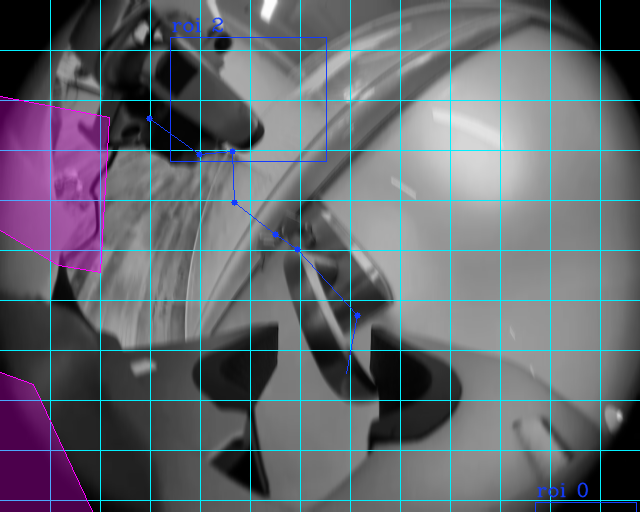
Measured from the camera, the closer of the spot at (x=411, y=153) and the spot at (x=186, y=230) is the spot at (x=411, y=153).
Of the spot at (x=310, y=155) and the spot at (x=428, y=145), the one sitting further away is the spot at (x=310, y=155).
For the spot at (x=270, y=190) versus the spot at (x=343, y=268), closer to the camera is the spot at (x=343, y=268).
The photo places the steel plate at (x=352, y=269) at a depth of 14.3 cm.
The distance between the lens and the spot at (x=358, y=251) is 14.4 cm.
